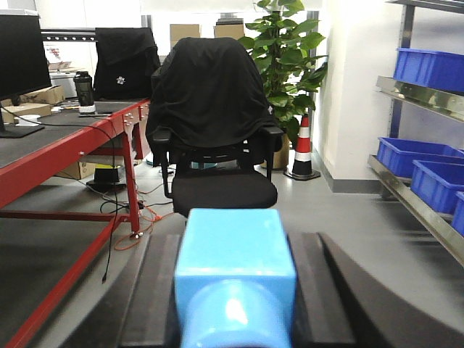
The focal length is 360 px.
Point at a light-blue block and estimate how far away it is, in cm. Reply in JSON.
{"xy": [233, 268], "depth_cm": 8.4}
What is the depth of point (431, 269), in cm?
193.7
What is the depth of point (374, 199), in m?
2.741
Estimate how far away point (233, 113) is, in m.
1.850
